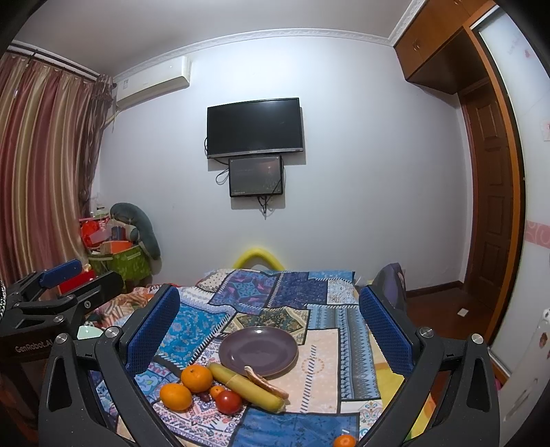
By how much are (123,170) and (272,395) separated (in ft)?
7.045

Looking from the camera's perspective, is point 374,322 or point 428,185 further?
point 428,185

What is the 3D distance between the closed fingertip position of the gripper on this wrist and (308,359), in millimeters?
419

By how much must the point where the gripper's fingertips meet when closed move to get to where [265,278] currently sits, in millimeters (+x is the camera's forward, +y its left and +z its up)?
(762, 15, -180)

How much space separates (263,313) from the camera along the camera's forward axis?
0.667 metres

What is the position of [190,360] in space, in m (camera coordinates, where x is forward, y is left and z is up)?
(0.424, 0.190, -0.324)

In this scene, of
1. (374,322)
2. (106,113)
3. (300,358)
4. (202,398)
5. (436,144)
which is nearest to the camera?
(374,322)

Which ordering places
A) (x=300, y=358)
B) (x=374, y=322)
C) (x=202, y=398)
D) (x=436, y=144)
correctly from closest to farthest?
(x=374, y=322) < (x=202, y=398) < (x=300, y=358) < (x=436, y=144)

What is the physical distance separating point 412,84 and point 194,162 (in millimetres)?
2128

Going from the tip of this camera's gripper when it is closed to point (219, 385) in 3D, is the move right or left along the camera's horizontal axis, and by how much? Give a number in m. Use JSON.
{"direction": "left", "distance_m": 0.105}

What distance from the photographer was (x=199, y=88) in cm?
150.0

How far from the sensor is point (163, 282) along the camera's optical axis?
1.780 metres

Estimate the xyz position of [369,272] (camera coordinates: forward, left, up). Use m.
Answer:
(1.594, -0.833, -0.368)

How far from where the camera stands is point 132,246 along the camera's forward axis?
153.6cm

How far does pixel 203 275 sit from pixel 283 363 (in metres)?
1.438

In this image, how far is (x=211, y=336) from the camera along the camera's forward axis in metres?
0.521

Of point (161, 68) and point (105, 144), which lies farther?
point (105, 144)

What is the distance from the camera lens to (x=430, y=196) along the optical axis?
144.6 centimetres

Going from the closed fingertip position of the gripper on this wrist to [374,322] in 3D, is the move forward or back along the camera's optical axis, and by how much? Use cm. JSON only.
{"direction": "back", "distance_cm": 3.6}

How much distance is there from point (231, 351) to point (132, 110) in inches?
89.03

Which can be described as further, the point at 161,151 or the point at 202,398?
the point at 161,151

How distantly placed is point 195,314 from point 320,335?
1.291 feet

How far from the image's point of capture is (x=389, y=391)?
0.938ft

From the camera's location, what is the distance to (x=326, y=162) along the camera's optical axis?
150.6 centimetres

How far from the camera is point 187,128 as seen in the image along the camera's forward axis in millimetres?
1564

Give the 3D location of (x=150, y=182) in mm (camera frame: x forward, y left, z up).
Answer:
(1657, 1048, 404)

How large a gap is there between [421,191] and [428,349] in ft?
6.249
